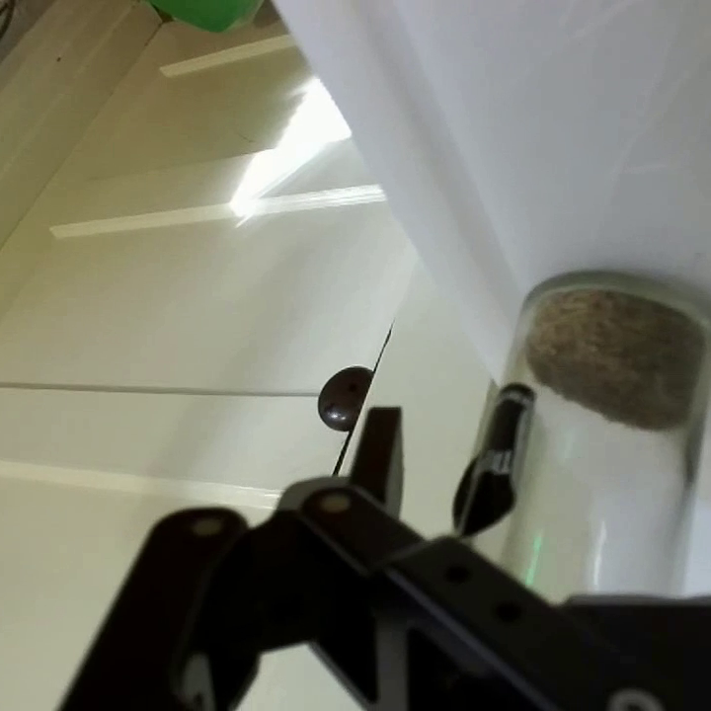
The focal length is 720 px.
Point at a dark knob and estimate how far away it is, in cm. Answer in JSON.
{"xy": [343, 393], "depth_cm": 59.7}
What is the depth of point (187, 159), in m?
1.11
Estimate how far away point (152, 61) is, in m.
1.41
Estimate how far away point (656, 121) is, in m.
0.12
